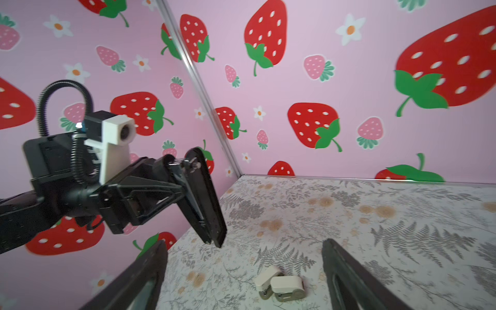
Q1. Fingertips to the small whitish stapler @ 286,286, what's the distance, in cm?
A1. approximately 33.8 centimetres

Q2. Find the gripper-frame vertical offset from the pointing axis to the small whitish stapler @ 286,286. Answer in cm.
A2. down 29.9 centimetres

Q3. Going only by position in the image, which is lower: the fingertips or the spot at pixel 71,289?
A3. the spot at pixel 71,289

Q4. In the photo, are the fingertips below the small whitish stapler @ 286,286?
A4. no

